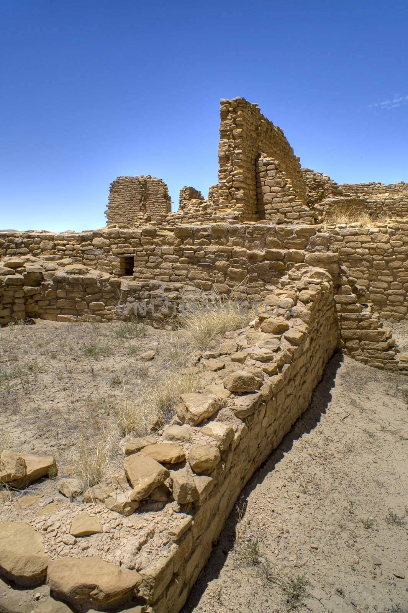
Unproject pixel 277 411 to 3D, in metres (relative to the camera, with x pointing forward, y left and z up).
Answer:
(3.34, -0.69, -0.98)

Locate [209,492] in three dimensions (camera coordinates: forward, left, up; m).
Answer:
(2.12, -0.03, -1.10)

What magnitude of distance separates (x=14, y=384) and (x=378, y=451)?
3.85 m

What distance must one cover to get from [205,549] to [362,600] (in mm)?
975

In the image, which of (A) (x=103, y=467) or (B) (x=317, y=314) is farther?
(B) (x=317, y=314)

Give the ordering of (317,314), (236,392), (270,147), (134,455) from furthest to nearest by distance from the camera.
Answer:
(270,147) > (317,314) > (236,392) > (134,455)

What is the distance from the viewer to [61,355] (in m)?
4.79

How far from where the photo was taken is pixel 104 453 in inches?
93.3

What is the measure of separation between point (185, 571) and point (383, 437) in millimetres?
2823

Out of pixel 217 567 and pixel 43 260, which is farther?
pixel 43 260

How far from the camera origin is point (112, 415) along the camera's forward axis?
3186 mm

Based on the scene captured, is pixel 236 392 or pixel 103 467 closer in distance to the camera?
pixel 103 467

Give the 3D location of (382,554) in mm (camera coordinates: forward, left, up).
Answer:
(2457, -1227, -1708)

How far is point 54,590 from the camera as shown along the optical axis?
146 cm

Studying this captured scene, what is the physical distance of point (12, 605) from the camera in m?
1.43

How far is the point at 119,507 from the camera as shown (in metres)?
1.82

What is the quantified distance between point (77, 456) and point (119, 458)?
0.39 meters

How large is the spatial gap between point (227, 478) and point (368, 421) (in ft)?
8.09

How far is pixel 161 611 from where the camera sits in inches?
63.9

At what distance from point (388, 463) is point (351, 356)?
97.0 inches

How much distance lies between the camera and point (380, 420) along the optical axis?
4156 millimetres

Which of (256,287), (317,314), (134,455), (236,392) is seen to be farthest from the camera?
(256,287)

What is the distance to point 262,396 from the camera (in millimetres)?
2936
